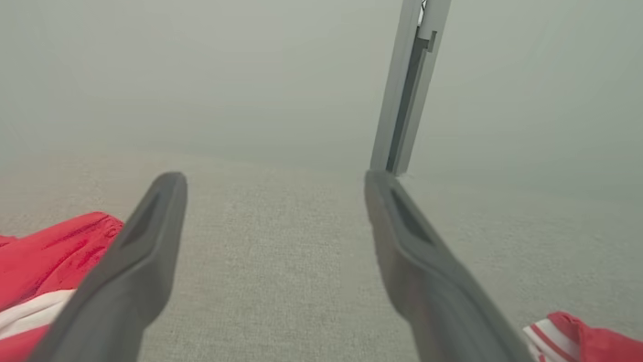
Estimate how far the point at (240, 272) lies from the point at (361, 257) in the physical scene.

Close to 3.8 inches.

Straight-line distance, the point at (101, 3) to the point at (259, 359)?

Close to 25.0 inches.

camera to the point at (361, 257) distance pls

Roughly 13.9 inches from the viewpoint.

In this picture, how far from the camera is the point at (259, 359)?

10.0 inches from the camera.

What's the depth to the point at (328, 119)?

Around 30.1 inches.

